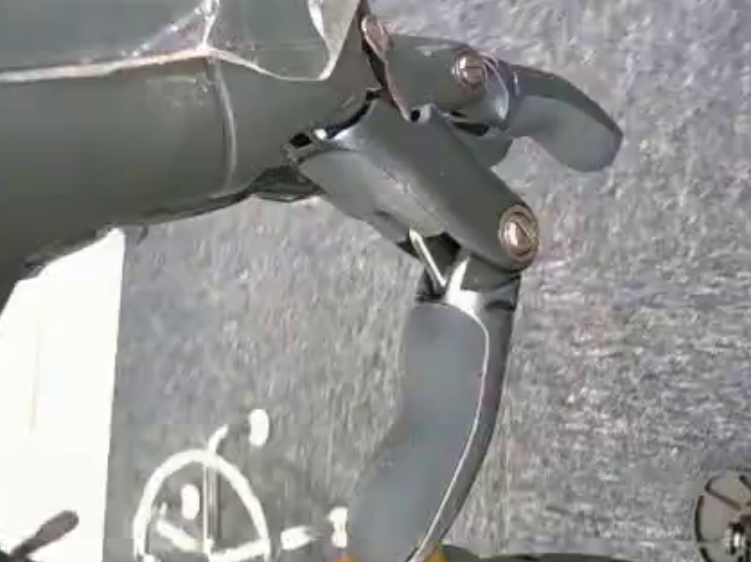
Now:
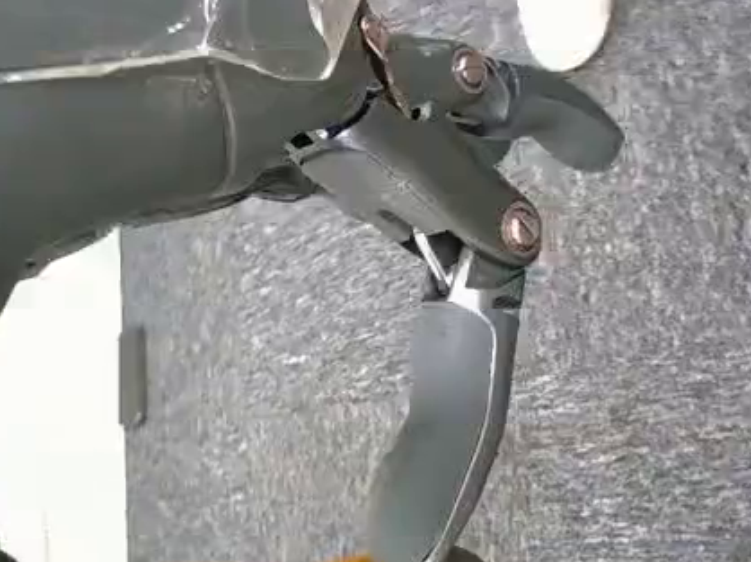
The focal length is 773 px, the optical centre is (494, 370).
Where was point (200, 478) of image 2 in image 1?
[196, 300]
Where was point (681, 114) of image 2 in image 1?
[747, 19]
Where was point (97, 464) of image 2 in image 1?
[94, 269]
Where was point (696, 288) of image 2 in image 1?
[722, 202]
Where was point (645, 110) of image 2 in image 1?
[711, 9]
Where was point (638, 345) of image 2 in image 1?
[654, 249]
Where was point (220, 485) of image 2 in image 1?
[215, 311]
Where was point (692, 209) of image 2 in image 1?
[737, 122]
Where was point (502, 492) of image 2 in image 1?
hidden
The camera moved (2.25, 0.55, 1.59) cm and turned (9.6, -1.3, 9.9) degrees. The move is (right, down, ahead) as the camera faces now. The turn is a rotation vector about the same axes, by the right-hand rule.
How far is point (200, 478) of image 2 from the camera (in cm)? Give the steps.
In image 1: (196, 300)
Lens distortion: small
With the camera's turn undone = (196, 300) rotated by (-9.6, 1.3, -9.9) degrees = (218, 480)
Parallax in x = 218 − 200 = 18 px
Pixels from centre = 218 − 494 = -276 px
Depth = (focal length × move right − pixels from centre × move ahead) ÷ parallax = (773 × 2.25 − (-276) × 1.59) ÷ 18 = (1739.25 − (-438.84)) ÷ 18 = 2178.09 ÷ 18 = 121.0 cm
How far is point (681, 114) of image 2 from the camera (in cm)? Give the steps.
In image 1: (747, 19)
Lens distortion: small
With the camera's turn undone = (747, 19) rotated by (-9.6, 1.3, -9.9) degrees = (700, 127)
Parallax in x = 700 − 681 = 19 px
Pixels from centre = 700 − 494 = 206 px
Depth = (focal length × move right − pixels from centre × move ahead) ÷ parallax = (773 × 2.25 − 206 × 1.59) ÷ 19 = (1739.25 − 327.54) ÷ 19 = 1411.71 ÷ 19 = 74.3 cm
